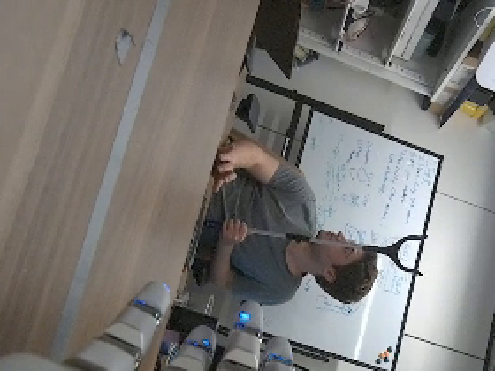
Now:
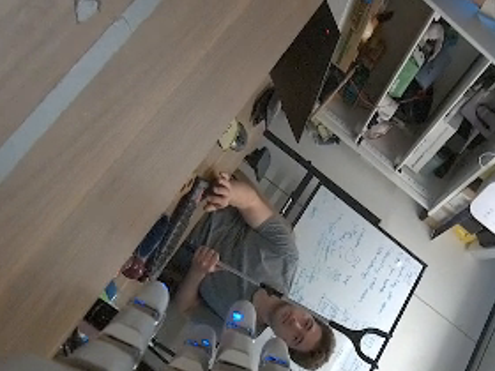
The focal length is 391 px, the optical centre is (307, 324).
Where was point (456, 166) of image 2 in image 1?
[450, 37]
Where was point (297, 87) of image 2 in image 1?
[277, 24]
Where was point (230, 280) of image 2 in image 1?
[259, 241]
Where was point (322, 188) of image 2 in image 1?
[316, 114]
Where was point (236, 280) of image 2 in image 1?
[264, 240]
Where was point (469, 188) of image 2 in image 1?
[470, 56]
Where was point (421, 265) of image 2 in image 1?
[437, 159]
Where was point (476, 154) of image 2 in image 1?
[469, 15]
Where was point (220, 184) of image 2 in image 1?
[222, 152]
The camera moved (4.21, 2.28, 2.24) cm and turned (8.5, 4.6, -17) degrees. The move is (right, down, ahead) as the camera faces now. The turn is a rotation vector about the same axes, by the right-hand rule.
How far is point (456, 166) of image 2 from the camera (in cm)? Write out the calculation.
In image 1: (450, 37)
Lens distortion: small, but non-square pixels can throw off triangulation
Depth by eye ≈ 237.4 cm
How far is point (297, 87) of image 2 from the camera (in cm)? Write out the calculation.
In image 1: (277, 24)
Lens distortion: small, but non-square pixels can throw off triangulation
Depth by eye ≈ 88.2 cm
